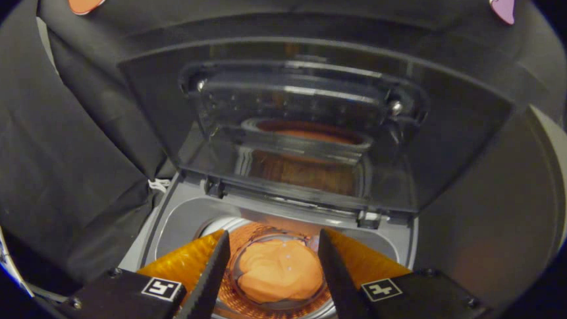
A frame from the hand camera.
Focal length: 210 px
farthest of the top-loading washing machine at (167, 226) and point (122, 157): point (122, 157)
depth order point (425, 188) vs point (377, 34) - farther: point (377, 34)
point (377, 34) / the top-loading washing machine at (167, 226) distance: 53.3 cm
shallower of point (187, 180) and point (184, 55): point (184, 55)
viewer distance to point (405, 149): 15.6 cm
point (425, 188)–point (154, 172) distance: 125.0 cm
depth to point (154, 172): 106.0 cm
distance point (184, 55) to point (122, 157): 101.0 cm
